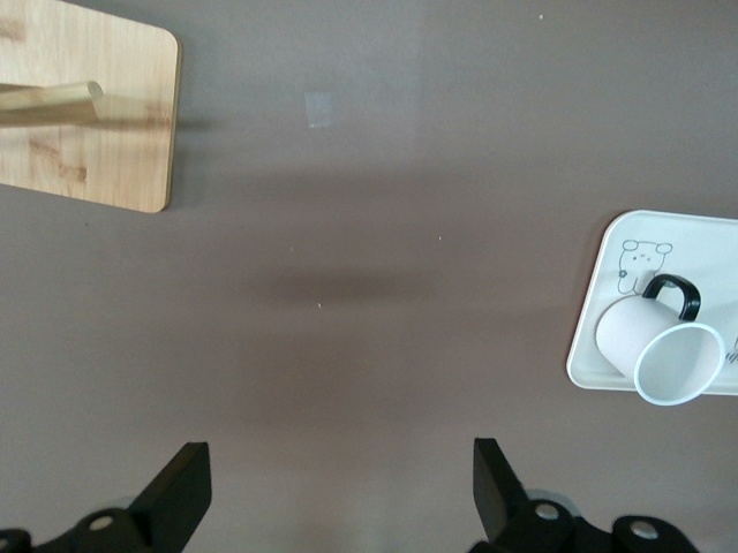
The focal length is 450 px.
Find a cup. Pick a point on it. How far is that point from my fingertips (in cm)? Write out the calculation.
Where the fingertips would meet: at (344, 450), depth ≈ 16.4 cm
Cup: at (670, 354), depth ≈ 50.0 cm
Forward = object depth - fingertip depth = 50.0 - 16.4 = 33.6 cm
Right of the fingertips ≈ 34.7 cm
Down from the fingertips ≈ 2.0 cm
Total distance = sqrt(forward^2 + right^2 + down^2) = sqrt(33.6^2 + 34.7^2 + 2.0^2) = 48.3 cm
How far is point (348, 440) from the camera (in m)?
0.55
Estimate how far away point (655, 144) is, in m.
0.45
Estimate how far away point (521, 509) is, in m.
0.11
